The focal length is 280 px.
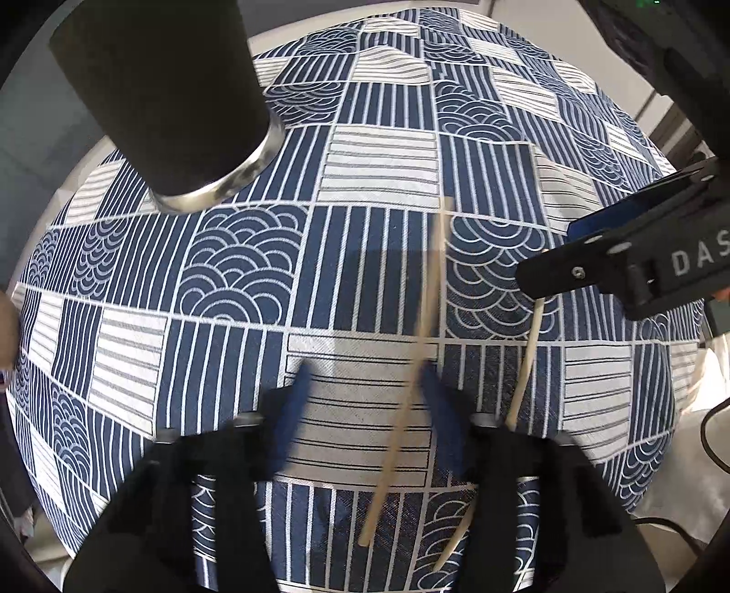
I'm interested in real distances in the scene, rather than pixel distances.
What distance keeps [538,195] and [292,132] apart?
18.1 cm

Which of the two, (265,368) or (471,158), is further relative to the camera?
(471,158)

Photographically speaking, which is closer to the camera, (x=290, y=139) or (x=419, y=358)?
(x=419, y=358)

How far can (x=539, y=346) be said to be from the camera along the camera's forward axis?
12.9 centimetres

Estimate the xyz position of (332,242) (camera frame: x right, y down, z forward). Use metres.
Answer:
(-0.017, -0.029, 0.148)

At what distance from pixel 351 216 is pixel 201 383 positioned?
12.2cm

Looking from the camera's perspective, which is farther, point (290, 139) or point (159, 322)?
point (290, 139)

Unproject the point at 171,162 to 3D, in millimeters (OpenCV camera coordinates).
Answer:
(-113, -79, 122)

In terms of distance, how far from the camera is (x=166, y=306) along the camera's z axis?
0.450ft

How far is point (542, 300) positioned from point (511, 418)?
2.65 inches

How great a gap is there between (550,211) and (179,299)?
0.242 meters

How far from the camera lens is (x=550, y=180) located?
0.534 feet

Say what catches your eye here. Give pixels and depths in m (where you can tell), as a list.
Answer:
- tablecloth (374, 155): 0.167 m
- holder (169, 91)

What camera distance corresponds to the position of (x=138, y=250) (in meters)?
0.149

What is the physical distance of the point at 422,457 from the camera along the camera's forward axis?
11.5cm

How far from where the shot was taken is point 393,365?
0.128 metres

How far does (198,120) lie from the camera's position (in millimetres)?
109

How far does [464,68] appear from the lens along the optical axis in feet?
0.701
